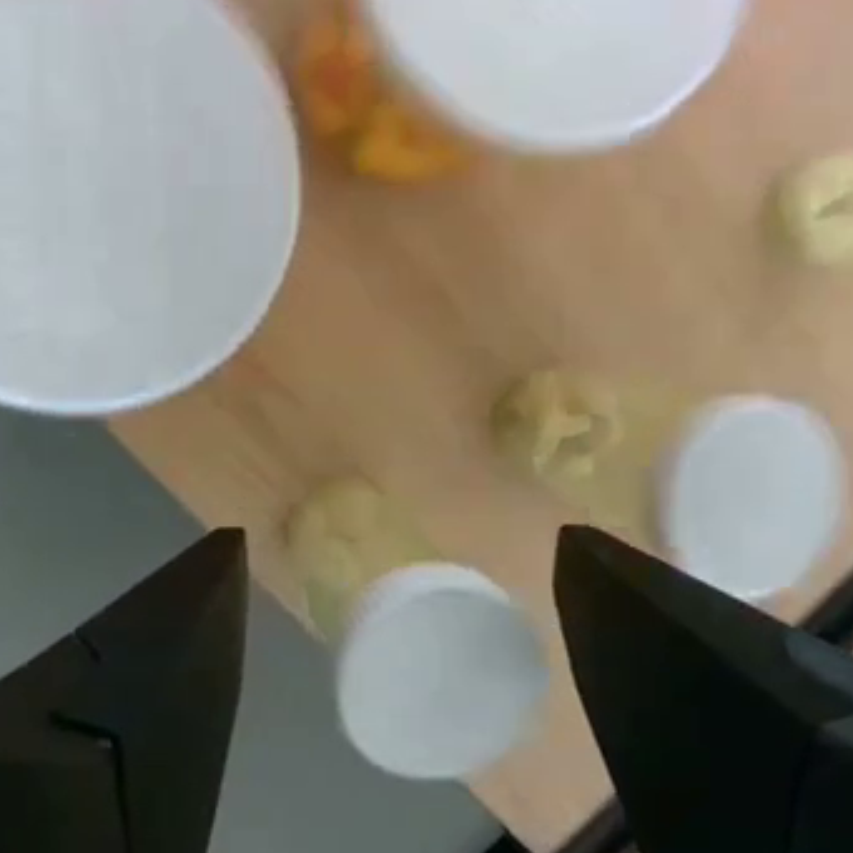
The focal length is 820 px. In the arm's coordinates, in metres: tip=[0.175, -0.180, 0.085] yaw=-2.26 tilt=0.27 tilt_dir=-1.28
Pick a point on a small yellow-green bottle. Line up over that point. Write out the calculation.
Small yellow-green bottle: pixel (442, 668)
Where the gripper would land: (424, 574)
Offset right in the picture ≈ -0.003 m
Offset up in the picture ≈ -0.005 m
Picture right, in the arm's axes = (cos(yaw), sin(yaw)) = (cos(-2.26), sin(-2.26)) = (-0.636, -0.772)
Picture up, in the arm's axes = (-sin(yaw), cos(yaw)) = (0.772, -0.636)
Move = offset right · picture right + offset up · picture up = -0.003 · (-0.636, -0.772) + (-0.005) · (0.772, -0.636) = (-0.002, 0.005) m
Target = tip + move = (0.175, -0.180) + (-0.002, 0.005) = (0.173, -0.175) m
Distance to move = √((-0.002)² + 0.005²) = 0.005 m
Lined up already (within 0.02 m)? 0.005 < 0.02, so yes
